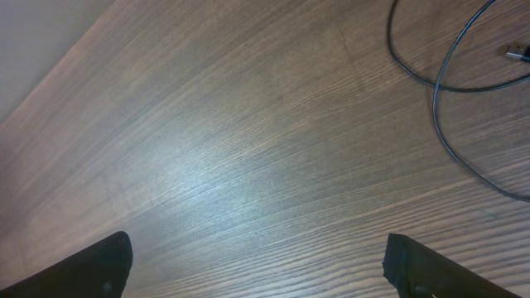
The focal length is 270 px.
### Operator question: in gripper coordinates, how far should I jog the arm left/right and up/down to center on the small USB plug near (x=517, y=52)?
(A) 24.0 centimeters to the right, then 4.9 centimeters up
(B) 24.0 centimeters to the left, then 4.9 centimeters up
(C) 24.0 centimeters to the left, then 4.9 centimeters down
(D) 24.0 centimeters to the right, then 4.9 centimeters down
A

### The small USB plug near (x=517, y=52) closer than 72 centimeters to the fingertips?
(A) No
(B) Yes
B

